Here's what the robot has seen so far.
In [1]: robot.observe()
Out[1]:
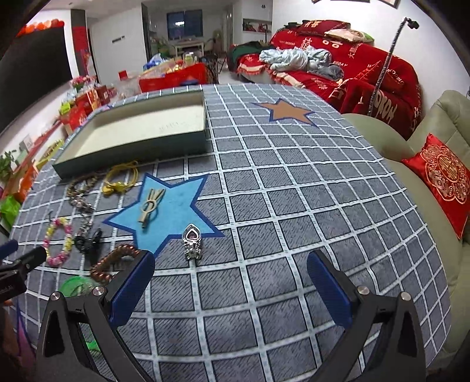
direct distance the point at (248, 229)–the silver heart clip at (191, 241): 55 mm.
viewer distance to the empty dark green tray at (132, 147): 218 mm.
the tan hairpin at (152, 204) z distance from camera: 187 mm.
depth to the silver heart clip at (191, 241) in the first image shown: 157 mm.
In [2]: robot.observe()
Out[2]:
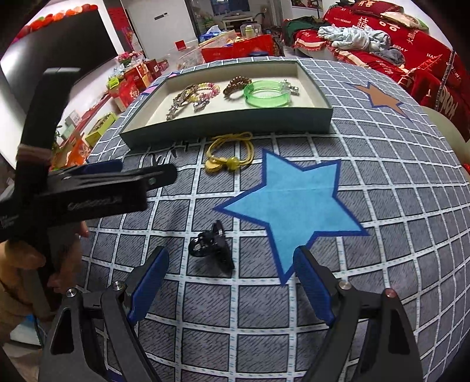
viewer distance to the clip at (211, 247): 130 mm.
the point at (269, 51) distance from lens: 636 mm.
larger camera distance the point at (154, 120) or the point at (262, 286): The point at (154, 120).
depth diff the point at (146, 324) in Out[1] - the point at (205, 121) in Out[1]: -136 mm.
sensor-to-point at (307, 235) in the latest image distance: 135 mm.
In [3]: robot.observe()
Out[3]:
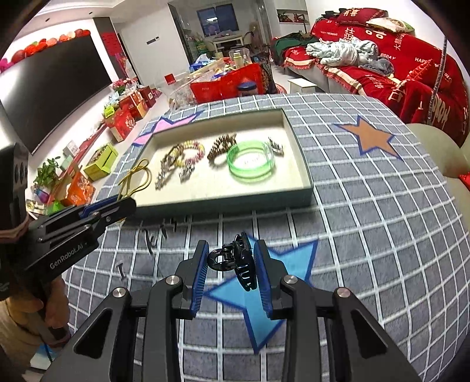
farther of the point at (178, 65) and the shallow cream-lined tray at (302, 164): The point at (178, 65).
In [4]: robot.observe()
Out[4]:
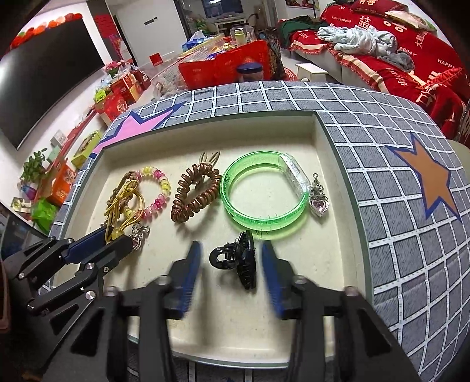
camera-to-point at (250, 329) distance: 102 mm.
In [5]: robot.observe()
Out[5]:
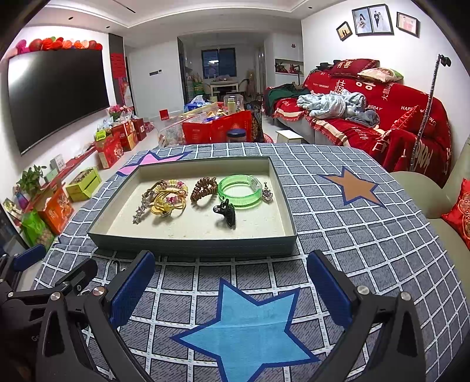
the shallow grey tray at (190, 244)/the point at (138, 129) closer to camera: The shallow grey tray at (190, 244).
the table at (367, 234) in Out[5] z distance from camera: 213 mm.
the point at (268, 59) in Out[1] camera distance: 1287 mm.
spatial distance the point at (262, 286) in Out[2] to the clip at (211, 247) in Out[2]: 48 mm.
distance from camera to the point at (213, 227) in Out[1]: 175 mm.
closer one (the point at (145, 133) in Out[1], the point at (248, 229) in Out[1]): The point at (248, 229) in Out[1].
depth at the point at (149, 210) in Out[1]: 178 mm.
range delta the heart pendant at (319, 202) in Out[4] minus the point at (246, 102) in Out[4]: -122 mm.
